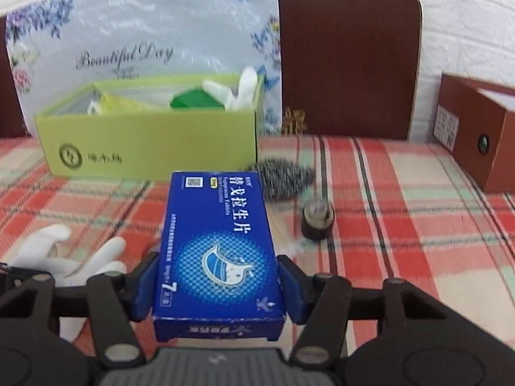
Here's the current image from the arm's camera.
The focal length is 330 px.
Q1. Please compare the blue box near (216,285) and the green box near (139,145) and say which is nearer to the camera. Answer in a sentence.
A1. That would be the blue box.

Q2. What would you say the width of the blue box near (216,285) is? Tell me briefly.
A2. Approximately 4.7 centimeters.

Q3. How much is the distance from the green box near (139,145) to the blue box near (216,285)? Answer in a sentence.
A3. It's about 26.2 centimeters.

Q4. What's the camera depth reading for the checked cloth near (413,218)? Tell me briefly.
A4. 28.8 centimeters.

